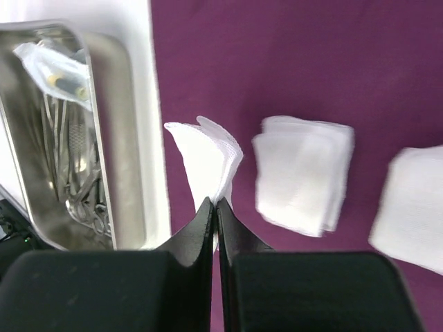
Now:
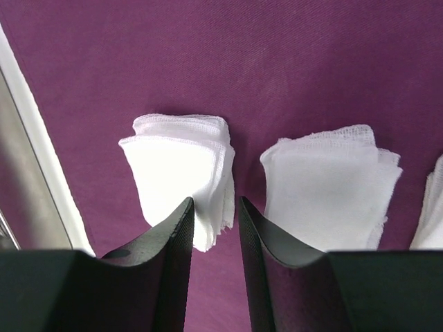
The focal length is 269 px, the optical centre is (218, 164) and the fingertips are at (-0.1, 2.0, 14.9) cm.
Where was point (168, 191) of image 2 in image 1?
[288, 185]
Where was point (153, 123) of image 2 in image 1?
[285, 124]
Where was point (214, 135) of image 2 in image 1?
[341, 140]
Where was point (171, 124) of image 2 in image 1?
[302, 127]
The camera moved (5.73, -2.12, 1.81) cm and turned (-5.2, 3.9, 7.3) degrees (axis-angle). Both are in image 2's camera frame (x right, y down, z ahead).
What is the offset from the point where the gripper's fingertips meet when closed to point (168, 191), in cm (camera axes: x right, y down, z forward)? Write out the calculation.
Match in image 1: (288, 185)
Lens distortion: small
Corrected for the turn = (288, 185) rotated by (5.2, -3.9, -7.3) degrees = (269, 153)
Parallax in x = 269 - 168 = 101 px
Pixels from centre = 269 - 218 = 51 px
Depth = (focal length · move right - pixels from centre · move ahead) / parallax = (269 · 5.73 - 51 · 1.81) / 101 = (1541.37 - 92.31) / 101 = 1449.06 / 101 = 14.3 cm
Right of the camera = (x - centre x) · depth / focal length = (168 - 218) · 14.3 / 269 = -2.7 cm
Down from the camera = (y - centre y) · depth / focal length = (191 - 164) · 14.3 / 269 = 1.4 cm
Offset = (right, down, depth) - fingertips = (-2.7, 1.4, 14.3) - (-0.1, 2.0, 14.9) = (-2.6, -0.6, -0.6) cm
Is that point where the fingertips would close? maybe
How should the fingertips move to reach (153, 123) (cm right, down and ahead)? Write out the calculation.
Match in image 1: (285, 124)
Lens distortion: small
Corrected for the turn = (285, 124) rotated by (5.2, -3.9, -7.3) degrees = (260, 92)
Parallax in x = 260 - 153 = 107 px
Pixels from centre = 260 - 218 = 42 px
Depth = (focal length · move right - pixels from centre · move ahead) / parallax = (269 · 5.73 - 42 · 1.81) / 107 = (1541.37 - 76.02) / 107 = 1465.35 / 107 = 13.7 cm
Right of the camera = (x - centre x) · depth / focal length = (153 - 218) · 13.7 / 269 = -3.3 cm
Down from the camera = (y - centre y) · depth / focal length = (123 - 164) · 13.7 / 269 = -2.1 cm
Offset = (right, down, depth) - fingertips = (-3.3, -2.1, 13.7) - (-0.1, 2.0, 14.9) = (-3.2, -4.1, -1.2) cm
Is that point where the fingertips would close? no
